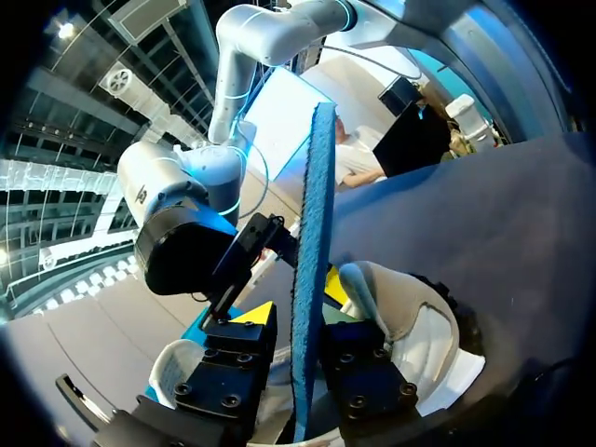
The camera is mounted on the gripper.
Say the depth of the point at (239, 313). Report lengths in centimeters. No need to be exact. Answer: 65 cm
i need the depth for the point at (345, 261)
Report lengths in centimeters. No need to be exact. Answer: 39 cm
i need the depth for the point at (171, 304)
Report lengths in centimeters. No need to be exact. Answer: 197 cm
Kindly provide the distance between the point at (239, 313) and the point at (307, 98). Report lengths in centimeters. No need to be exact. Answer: 166 cm
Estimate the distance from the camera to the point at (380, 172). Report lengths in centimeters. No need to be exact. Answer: 114 cm
